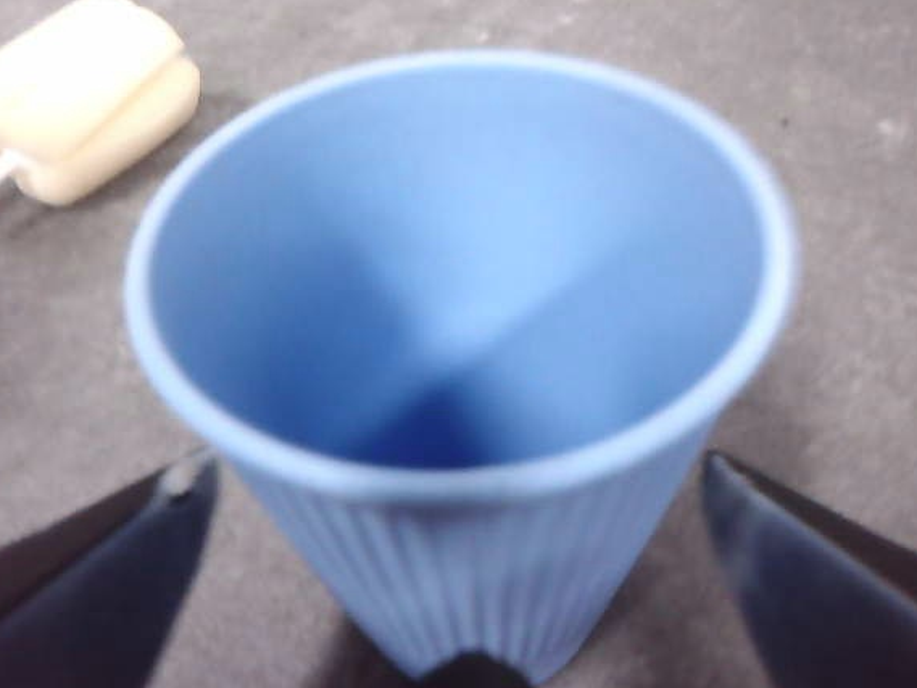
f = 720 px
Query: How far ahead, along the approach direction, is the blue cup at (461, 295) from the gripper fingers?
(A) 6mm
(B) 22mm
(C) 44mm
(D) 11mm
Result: (B)
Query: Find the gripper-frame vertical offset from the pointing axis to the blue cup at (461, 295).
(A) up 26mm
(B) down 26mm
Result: (A)
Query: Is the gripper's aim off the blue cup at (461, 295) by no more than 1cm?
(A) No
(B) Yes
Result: (A)
